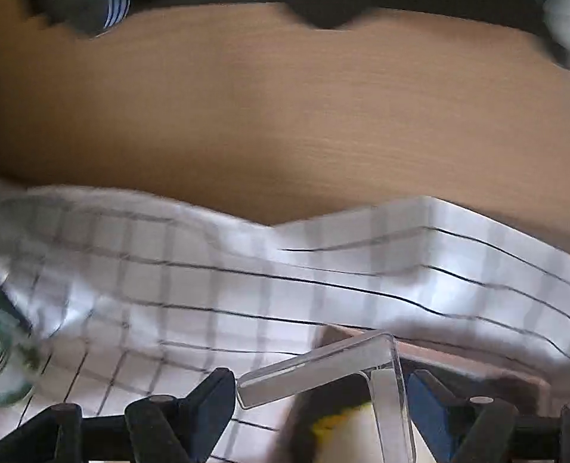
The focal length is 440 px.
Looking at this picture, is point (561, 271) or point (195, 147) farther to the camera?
point (195, 147)

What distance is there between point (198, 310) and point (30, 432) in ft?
1.046

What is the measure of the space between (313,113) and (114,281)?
241mm

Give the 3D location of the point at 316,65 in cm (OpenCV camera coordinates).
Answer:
(1.8, -10.2, 26.0)

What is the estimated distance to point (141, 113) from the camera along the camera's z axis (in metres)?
0.318

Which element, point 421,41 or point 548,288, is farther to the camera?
point 548,288

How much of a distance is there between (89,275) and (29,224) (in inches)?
3.85

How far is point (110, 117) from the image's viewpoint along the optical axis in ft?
1.077

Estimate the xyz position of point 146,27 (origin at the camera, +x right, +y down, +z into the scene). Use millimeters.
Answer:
(-95, -138, 268)

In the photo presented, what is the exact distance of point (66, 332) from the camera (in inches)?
17.40

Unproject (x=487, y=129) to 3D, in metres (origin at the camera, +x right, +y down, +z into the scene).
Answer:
(0.124, -0.066, 0.252)

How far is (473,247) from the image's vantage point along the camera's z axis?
0.298 meters

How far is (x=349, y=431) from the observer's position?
30.5 cm

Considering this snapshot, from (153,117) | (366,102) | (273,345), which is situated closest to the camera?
(366,102)

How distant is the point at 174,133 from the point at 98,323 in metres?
0.221

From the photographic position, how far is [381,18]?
0.740ft

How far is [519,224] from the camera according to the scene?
28.7cm

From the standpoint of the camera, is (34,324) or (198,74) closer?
(198,74)

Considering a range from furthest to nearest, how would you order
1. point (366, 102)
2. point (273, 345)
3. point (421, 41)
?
point (273, 345) → point (366, 102) → point (421, 41)

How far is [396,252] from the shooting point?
327mm

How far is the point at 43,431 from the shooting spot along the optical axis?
0.074 meters

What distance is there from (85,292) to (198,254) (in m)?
0.158

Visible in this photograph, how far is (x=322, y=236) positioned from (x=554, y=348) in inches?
8.23
